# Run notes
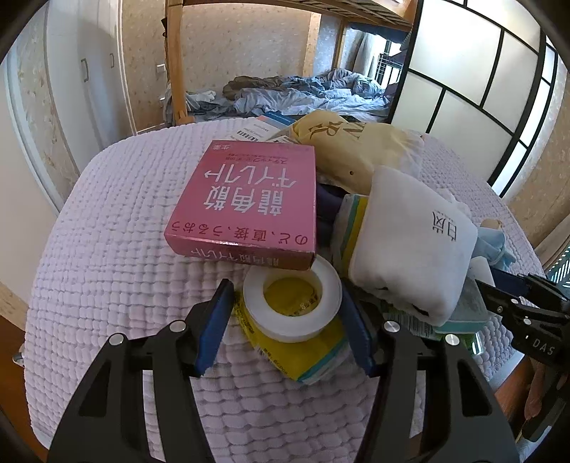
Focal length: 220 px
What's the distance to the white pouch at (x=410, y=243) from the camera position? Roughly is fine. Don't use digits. nine centimetres
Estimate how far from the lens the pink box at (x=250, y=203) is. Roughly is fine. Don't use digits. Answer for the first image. eleven centimetres
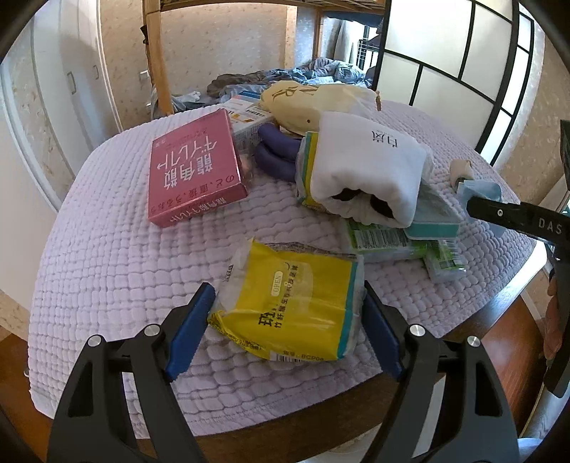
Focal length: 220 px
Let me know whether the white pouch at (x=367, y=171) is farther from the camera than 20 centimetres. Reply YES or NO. NO
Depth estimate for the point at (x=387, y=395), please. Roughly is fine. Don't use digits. nine centimetres
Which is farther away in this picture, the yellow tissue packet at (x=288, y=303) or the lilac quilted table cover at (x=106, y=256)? the lilac quilted table cover
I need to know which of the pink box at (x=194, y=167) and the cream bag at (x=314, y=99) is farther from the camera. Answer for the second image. the cream bag
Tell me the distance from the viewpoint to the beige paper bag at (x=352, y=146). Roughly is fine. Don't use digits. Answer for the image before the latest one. fifteen centimetres
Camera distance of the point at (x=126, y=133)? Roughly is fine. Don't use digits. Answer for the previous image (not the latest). one hundred forty centimetres
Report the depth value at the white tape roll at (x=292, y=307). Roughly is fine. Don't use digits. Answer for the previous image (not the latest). eleven centimetres
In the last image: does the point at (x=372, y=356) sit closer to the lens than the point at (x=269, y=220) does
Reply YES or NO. YES
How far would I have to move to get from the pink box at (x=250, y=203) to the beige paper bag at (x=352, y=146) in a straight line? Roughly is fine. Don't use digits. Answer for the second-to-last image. nine centimetres
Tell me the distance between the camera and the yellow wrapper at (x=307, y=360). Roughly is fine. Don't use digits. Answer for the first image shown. ten centimetres
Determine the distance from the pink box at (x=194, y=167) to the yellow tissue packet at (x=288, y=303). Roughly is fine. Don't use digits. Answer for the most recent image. twelve centimetres
